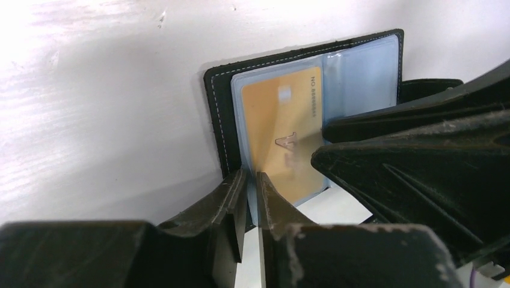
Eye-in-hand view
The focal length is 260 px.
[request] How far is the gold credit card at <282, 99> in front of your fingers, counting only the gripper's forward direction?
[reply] About 3 cm, forward only.
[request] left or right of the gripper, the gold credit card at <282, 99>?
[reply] Right!
